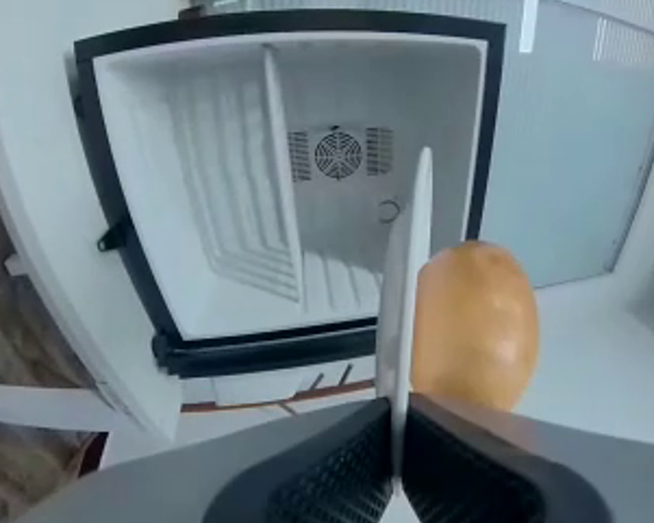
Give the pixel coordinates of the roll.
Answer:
(474, 320)

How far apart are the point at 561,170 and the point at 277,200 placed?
93.0cm

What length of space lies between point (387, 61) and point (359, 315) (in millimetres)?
397

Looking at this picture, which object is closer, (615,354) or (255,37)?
(255,37)

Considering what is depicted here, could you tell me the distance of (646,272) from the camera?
3.839 ft

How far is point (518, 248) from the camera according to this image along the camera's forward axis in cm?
104.1

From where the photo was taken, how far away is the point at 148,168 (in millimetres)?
384

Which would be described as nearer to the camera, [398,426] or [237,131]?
[398,426]

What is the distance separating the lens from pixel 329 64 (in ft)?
1.496

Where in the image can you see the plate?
[400,294]

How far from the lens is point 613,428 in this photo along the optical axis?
2.876ft

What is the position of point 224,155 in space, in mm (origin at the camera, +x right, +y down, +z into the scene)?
(-169, -168, 520)

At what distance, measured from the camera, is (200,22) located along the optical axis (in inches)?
10.19

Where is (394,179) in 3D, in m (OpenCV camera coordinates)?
(0.118, -0.149, 0.569)

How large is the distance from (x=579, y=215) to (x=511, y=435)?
4.237 ft

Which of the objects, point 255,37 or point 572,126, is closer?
point 255,37

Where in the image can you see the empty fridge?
(298, 194)

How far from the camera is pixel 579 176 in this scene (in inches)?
35.05

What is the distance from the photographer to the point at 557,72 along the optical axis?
2.290 ft

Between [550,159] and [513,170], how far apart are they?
0.146m
